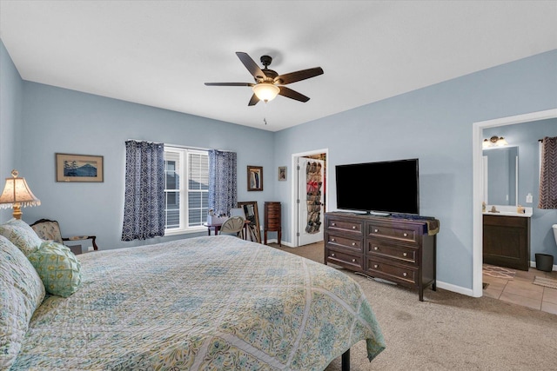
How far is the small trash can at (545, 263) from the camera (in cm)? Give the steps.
Edge pixels: (544, 253), (544, 271)
True span ≈ 28.4 cm
Span in the image = 271 − 253 = 18 px
Focal length ≈ 250 px
Depth = focal length × true span ÷ span in the image = 250 × 28.4 ÷ 18 = 394.4 cm
